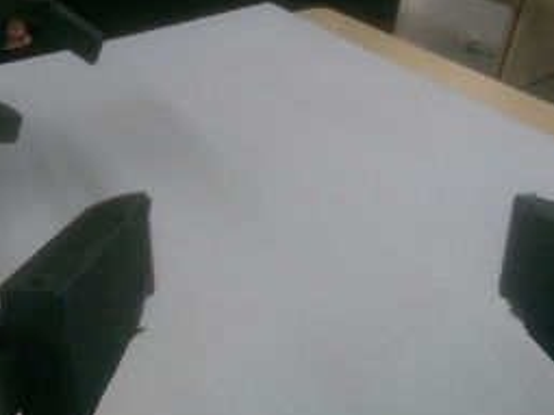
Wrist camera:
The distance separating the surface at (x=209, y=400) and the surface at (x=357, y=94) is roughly 33.0 cm.
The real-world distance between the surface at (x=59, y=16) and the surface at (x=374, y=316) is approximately 27.3 cm.
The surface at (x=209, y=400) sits 22.7 cm from the camera.
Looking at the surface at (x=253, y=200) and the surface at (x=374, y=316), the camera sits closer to the surface at (x=374, y=316).
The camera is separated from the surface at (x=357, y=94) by 46.2 cm.
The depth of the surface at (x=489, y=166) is 37.2 cm.
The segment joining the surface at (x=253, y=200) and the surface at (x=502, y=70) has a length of 173.9 cm.
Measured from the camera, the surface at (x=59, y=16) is 30.4 cm away.
